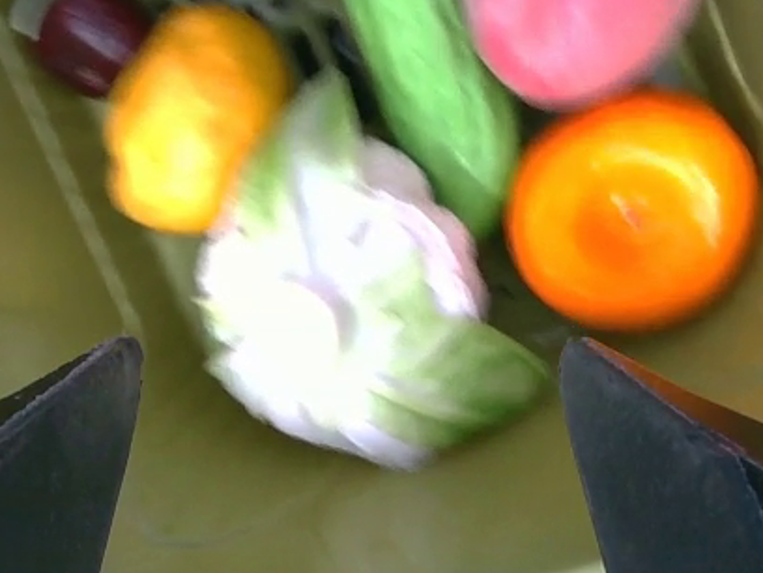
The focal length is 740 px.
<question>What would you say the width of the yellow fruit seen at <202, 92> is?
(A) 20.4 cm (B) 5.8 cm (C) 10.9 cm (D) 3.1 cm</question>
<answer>B</answer>
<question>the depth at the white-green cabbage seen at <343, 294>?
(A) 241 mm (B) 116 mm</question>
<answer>A</answer>
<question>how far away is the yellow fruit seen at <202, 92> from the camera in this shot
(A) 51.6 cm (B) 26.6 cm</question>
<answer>B</answer>
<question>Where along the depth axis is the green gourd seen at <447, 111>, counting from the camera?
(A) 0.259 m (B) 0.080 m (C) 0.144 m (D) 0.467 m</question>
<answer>A</answer>
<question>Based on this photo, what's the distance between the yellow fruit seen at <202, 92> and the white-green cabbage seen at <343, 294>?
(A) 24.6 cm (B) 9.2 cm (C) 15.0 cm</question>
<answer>B</answer>
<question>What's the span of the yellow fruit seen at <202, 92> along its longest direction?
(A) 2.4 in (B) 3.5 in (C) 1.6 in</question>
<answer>B</answer>
